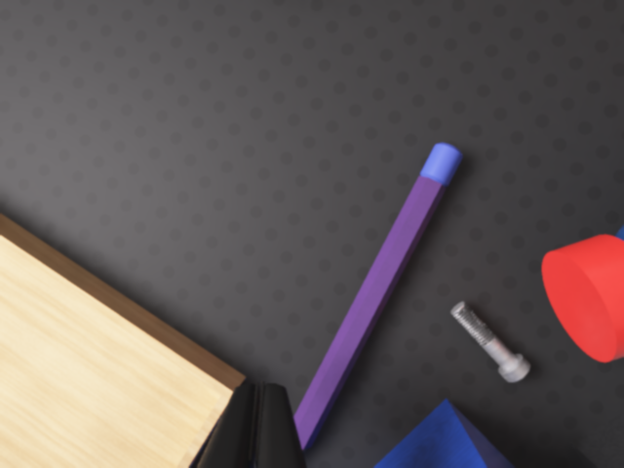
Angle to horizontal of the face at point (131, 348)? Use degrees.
0 deg.
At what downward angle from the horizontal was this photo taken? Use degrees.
84 deg.
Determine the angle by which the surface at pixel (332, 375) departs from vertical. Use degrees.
90 deg.
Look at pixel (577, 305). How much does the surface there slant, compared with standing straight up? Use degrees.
0 deg.
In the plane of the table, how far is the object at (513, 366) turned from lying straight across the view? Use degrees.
47 deg.
